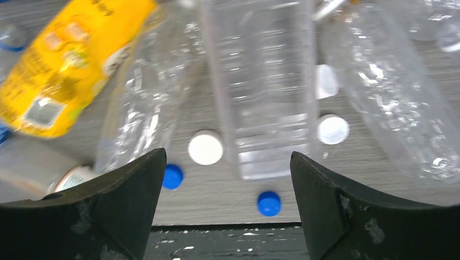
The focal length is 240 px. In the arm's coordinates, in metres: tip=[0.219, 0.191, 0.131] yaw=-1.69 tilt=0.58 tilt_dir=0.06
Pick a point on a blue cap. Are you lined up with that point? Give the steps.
Blue cap: at (269, 200)
Going straight down, the gripper lands at: (234, 133)
Error right in the picture ≈ 0.036 m
Error up in the picture ≈ -0.109 m
Picture right, in the arm's axes = (cos(yaw), sin(yaw)) = (cos(-1.69), sin(-1.69)) = (-0.119, -0.993)
Picture up, in the arm's axes = (-sin(yaw), cos(yaw)) = (0.993, -0.119)
Move = error right · picture right + error up · picture up = 0.036 · (-0.119, -0.993) + (-0.109) · (0.993, -0.119) = (-0.113, -0.023) m
Target = tip + move = (0.219, 0.191) + (-0.113, -0.023) = (0.106, 0.168) m
Length of the move = √((-0.113)² + (-0.023)²) = 0.115 m
Lined up (within 0.02 m)? 0.115 ≥ 0.02, so no
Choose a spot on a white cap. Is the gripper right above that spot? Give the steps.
White cap: at (205, 144)
Going straight down, the gripper lands at: (234, 133)
Error right in the picture ≈ -0.040 m
Error up in the picture ≈ -0.037 m
Picture right, in the arm's axes = (cos(yaw), sin(yaw)) = (cos(-1.69), sin(-1.69)) = (-0.119, -0.993)
Picture up, in the arm's axes = (-sin(yaw), cos(yaw)) = (0.993, -0.119)
Move = error right · picture right + error up · picture up = -0.040 · (-0.119, -0.993) + (-0.037) · (0.993, -0.119) = (-0.032, 0.044) m
Target = tip + move = (0.219, 0.191) + (-0.032, 0.044) = (0.187, 0.235) m
Length of the move = √((-0.032)² + 0.044²) = 0.054 m
Lined up (within 0.02 m)? 0.054 ≥ 0.02, so no
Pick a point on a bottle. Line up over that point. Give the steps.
Bottle: at (161, 66)
Going straight down, the gripper lands at: (234, 133)
Error right in the picture ≈ -0.079 m
Error up in the picture ≈ 0.050 m
Picture right, in the arm's axes = (cos(yaw), sin(yaw)) = (cos(-1.69), sin(-1.69)) = (-0.119, -0.993)
Picture up, in the arm's axes = (-sin(yaw), cos(yaw)) = (0.993, -0.119)
Move = error right · picture right + error up · picture up = -0.079 · (-0.119, -0.993) + 0.050 · (0.993, -0.119) = (0.059, 0.072) m
Target = tip + move = (0.219, 0.191) + (0.059, 0.072) = (0.278, 0.263) m
Length of the move = √(0.059² + 0.072²) = 0.093 m
Lined up to begin with (within 0.02 m)? 0.093 ≥ 0.02, so no
